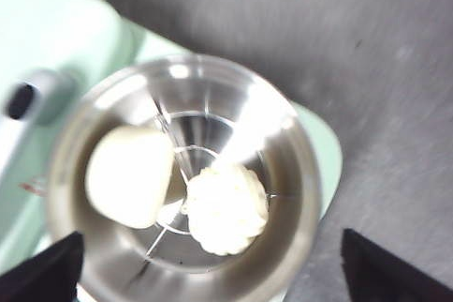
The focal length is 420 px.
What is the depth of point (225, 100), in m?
0.257
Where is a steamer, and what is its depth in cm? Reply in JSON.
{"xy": [186, 196], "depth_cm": 28.0}
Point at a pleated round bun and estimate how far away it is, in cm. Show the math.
Location: (227, 209)
Opposite edges: (220, 167), (234, 255)
Apparent size = √((234 − 220)² + (255 − 167)²) = 89 px
Real size ≈ 5.3 cm
Depth = focal length × real size / apparent size = 420 × 5.3 / 89 = 25.0 cm
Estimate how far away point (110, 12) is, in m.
0.298
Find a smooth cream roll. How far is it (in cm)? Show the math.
Location: (129, 176)
Opposite edges: (116, 220), (140, 126)
Apparent size = √((140 − 116)² + (220 − 126)²) = 97 px
Real size ≈ 6.1 cm
Depth = focal length × real size / apparent size = 420 × 6.1 / 97 = 26.4 cm
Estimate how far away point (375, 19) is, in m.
0.382
